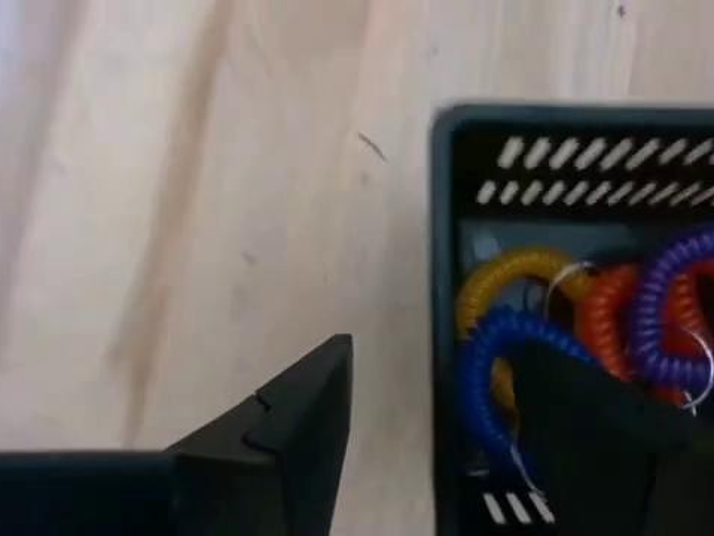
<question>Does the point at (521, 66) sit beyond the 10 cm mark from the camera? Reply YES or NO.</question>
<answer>YES.</answer>
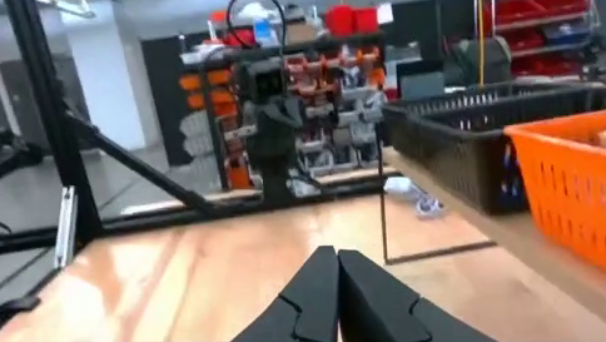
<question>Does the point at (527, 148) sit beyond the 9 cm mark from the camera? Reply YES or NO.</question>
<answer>YES.</answer>
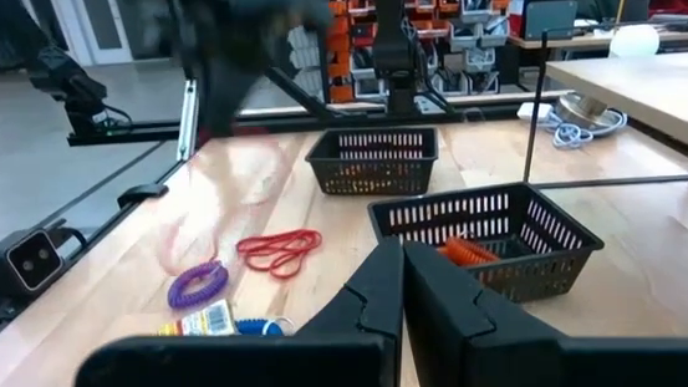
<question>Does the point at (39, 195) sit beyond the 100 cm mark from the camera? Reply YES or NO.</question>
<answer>YES.</answer>
